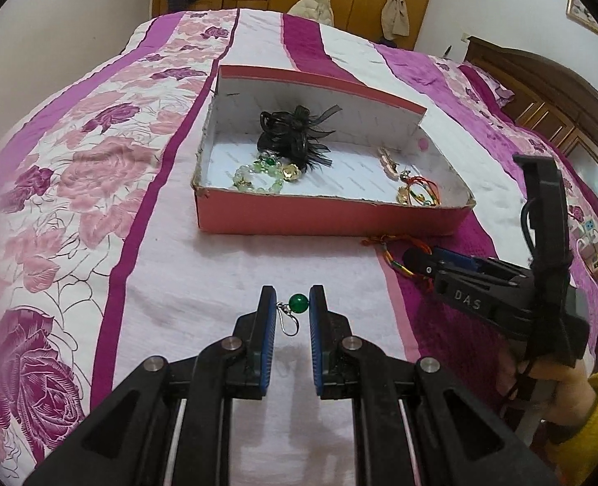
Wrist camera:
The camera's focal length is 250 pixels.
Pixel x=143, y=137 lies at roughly 23.1 cm from the camera.
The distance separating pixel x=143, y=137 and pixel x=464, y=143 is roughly 61.6 cm.
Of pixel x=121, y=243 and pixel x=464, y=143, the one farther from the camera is pixel x=464, y=143.
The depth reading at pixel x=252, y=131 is 28.3 cm.
